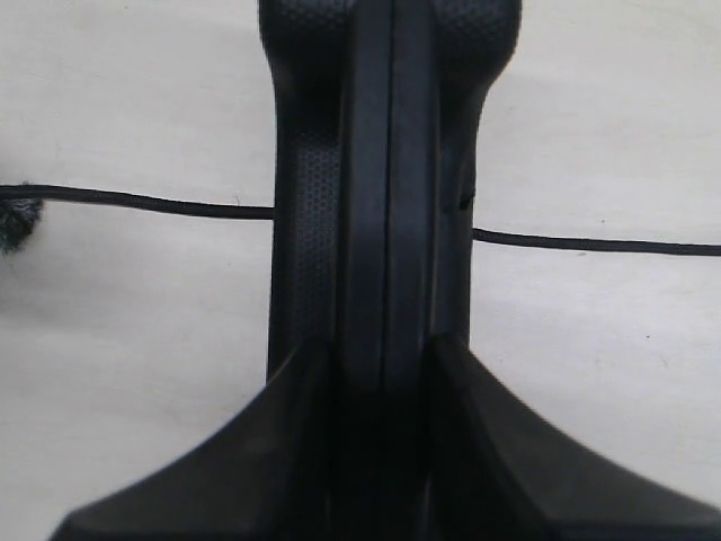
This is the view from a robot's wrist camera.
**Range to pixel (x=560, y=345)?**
33.0 cm.

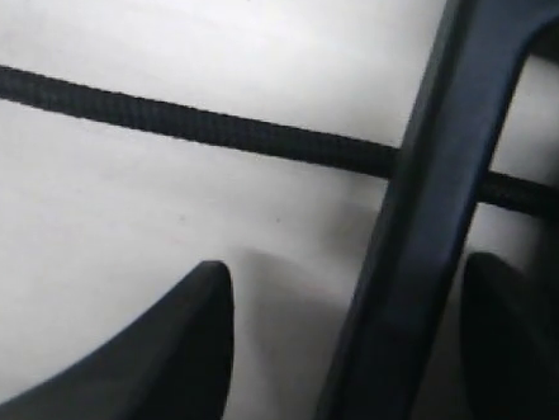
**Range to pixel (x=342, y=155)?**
14.4 cm.

